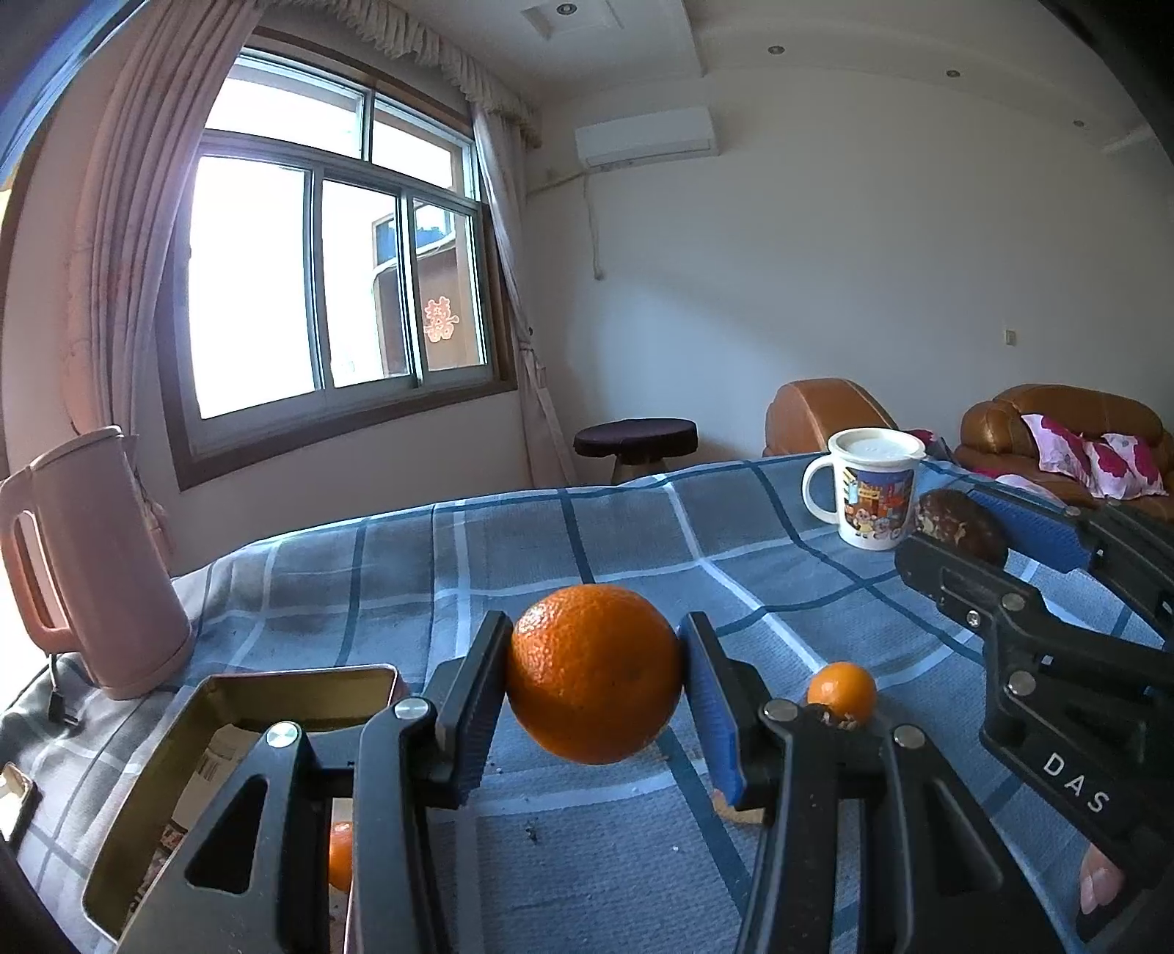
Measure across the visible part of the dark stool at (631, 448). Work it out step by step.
Actual size ≈ 51.3 cm
Edges: (592, 457), (697, 435)
Size in pixels = √((697 - 592)² + (457 - 435)²) = 107 px
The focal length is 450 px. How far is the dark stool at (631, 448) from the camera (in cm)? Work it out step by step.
Distance = focal length × actual size / size in pixels = 450 × 51.3 / 107 = 215.7 cm
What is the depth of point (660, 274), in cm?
227.9
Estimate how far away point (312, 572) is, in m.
0.369
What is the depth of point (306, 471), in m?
1.181
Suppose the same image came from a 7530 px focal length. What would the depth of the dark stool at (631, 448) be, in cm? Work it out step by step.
Distance = focal length × actual size / size in pixels = 7530 × 51.3 / 107 = 3610.2 cm
